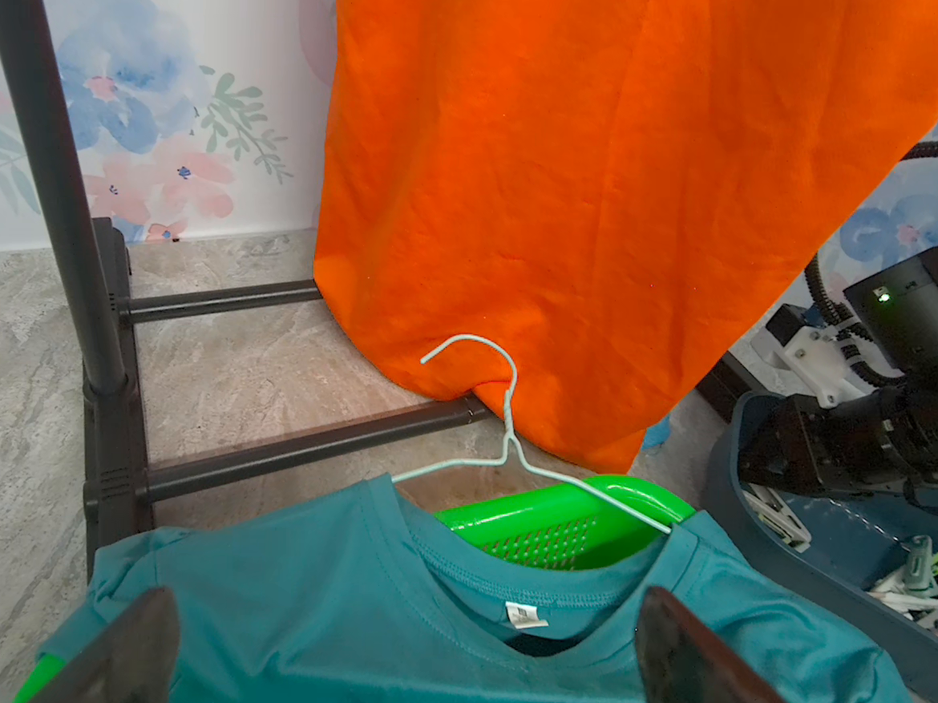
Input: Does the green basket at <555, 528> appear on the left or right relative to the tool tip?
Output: right
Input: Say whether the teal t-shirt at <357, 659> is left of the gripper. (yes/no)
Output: yes
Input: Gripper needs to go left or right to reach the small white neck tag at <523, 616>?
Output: right
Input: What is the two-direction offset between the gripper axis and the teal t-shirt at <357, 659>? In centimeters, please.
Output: left: 2.2 cm, down: 14.7 cm
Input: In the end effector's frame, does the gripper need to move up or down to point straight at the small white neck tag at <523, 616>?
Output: down
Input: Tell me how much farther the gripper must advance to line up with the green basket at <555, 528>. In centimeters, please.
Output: 17.1 cm
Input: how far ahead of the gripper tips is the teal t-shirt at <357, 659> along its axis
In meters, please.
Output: 0.081 m
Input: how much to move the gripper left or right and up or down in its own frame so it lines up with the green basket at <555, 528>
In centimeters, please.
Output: right: 8.9 cm, down: 17.4 cm
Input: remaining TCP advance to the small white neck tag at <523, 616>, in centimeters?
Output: 13.1 cm
